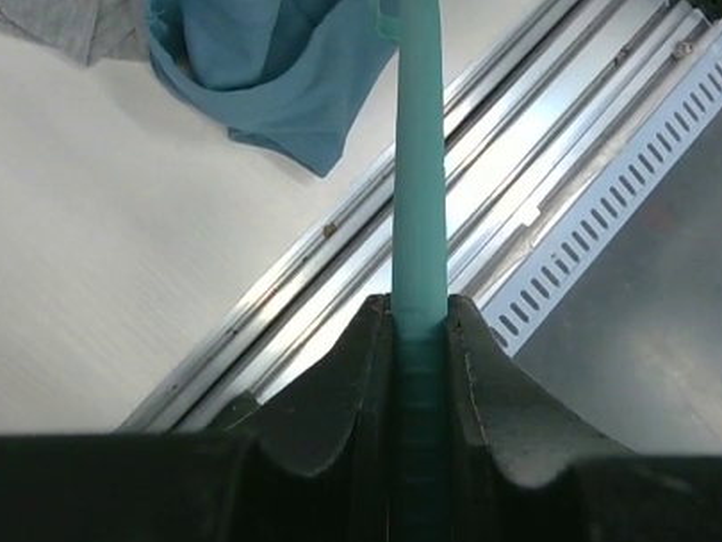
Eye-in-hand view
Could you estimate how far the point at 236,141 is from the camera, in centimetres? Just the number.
41.1
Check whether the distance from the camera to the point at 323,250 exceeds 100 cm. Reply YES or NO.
NO
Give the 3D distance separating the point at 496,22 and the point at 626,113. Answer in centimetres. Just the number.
11.6
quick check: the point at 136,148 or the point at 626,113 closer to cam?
point at 136,148
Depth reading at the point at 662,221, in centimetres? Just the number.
48.9
